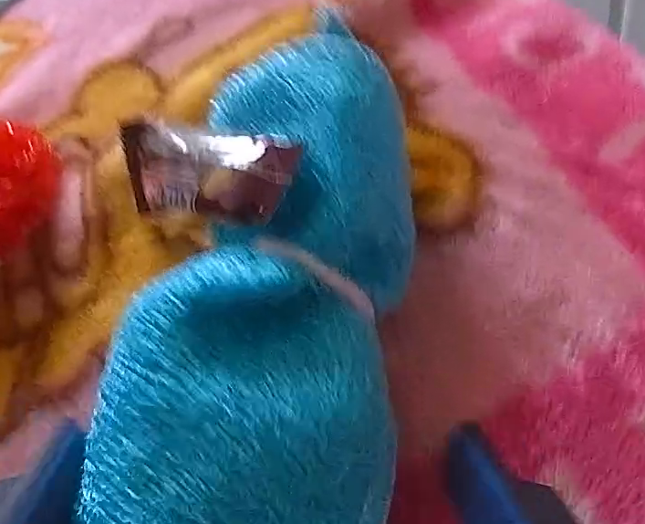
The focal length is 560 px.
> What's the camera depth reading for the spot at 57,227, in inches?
7.3 inches
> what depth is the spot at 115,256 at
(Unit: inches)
6.8 inches
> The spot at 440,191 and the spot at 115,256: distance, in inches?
4.1 inches
